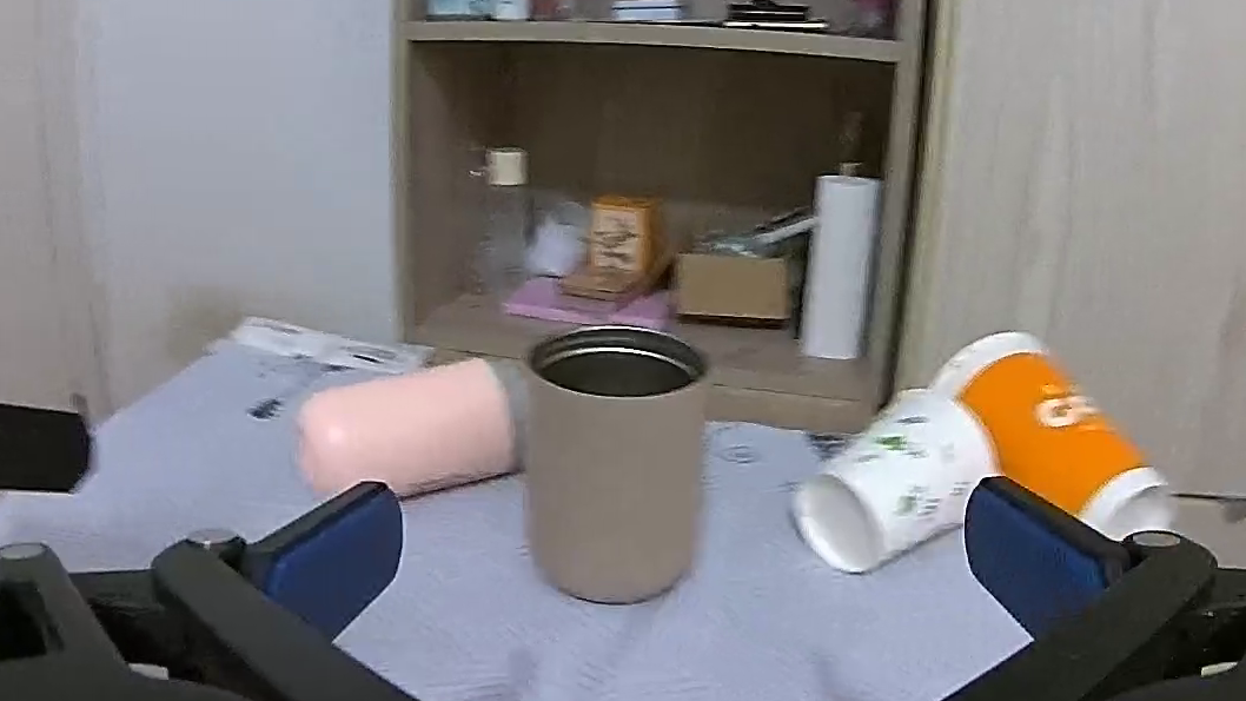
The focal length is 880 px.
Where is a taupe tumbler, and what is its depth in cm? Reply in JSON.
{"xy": [617, 464], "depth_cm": 33.3}
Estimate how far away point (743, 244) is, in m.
0.96
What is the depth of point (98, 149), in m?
1.32
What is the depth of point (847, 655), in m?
0.33
